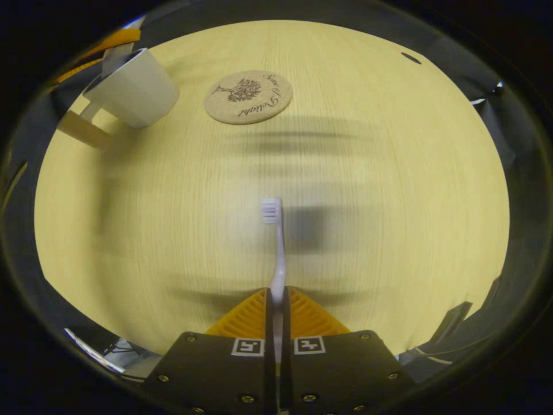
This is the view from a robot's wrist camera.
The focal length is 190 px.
- depth to the toothbrush at (280, 271) (cm): 13.1
- the round cork coaster at (248, 96) distance from the toothbrush at (280, 271) (cm): 18.0
- nearest pick (the round cork coaster at (248, 96), the point at (356, 302)): point at (356, 302)
- foreground pick, the point at (299, 324) vs the point at (239, 211): point at (299, 324)
- the point at (269, 98) depth estimate (cm): 14.9
- estimated 3D distance, the point at (209, 340) to the point at (239, 211) (cm): 10.4
- the point at (297, 332) depth (cm): 7.3
- 3D dist the point at (356, 302) to the point at (269, 98) (cm): 22.4
